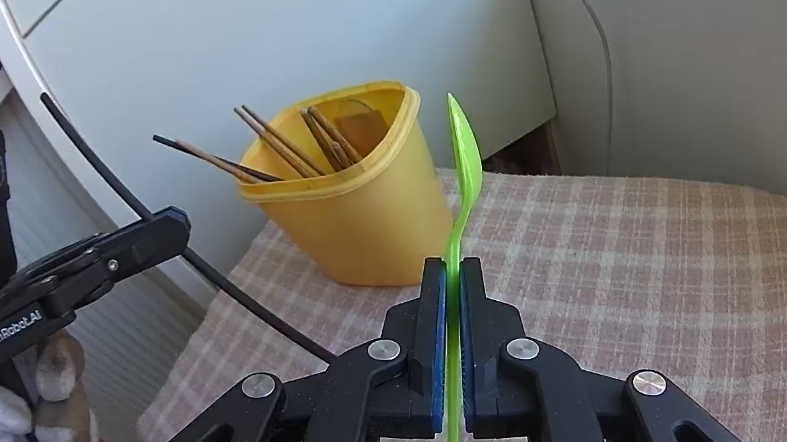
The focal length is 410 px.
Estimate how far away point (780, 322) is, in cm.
19.7
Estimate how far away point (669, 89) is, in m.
0.396
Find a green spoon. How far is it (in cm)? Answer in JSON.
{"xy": [465, 147], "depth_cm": 11.6}
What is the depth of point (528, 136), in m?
0.732
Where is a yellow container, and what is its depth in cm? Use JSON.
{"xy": [369, 221], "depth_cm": 27.3}
